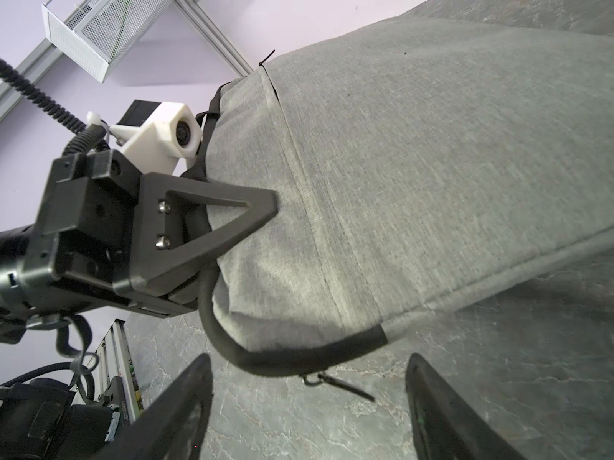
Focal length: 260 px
the black handle located at (295, 358) compared to the spot at pixel (599, 374), nearer	The black handle located at (295, 358)
spatial distance the black handle located at (295, 358) to the spot at pixel (458, 181)	0.098 metres
estimated depth of the spot at pixel (53, 222)	0.111 metres
lens-to-spot at pixel (246, 299) distance	0.120 metres
the spot at pixel (251, 427) distance to camera	0.247 metres
the spot at pixel (490, 414) vs the spot at pixel (352, 294) nearer	The spot at pixel (352, 294)
3D distance between the spot at pixel (599, 374) and the spot at pixel (53, 222)	0.263 metres
